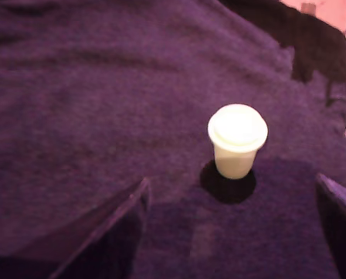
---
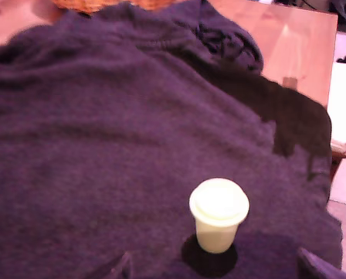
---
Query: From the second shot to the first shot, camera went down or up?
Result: down
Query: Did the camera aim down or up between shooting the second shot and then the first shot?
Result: down
